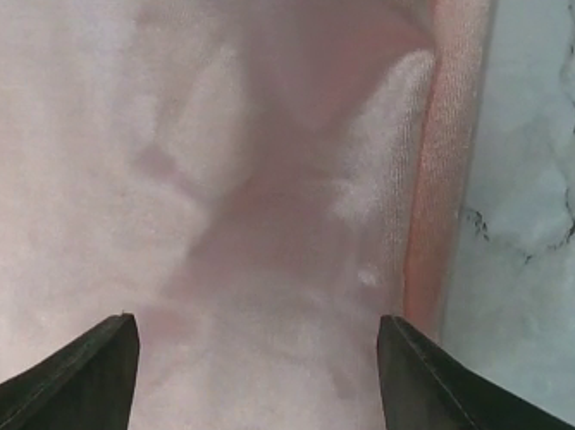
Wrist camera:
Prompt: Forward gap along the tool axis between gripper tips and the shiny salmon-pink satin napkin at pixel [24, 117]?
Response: 6.9 cm more.

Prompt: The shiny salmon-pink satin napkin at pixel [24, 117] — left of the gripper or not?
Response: Yep

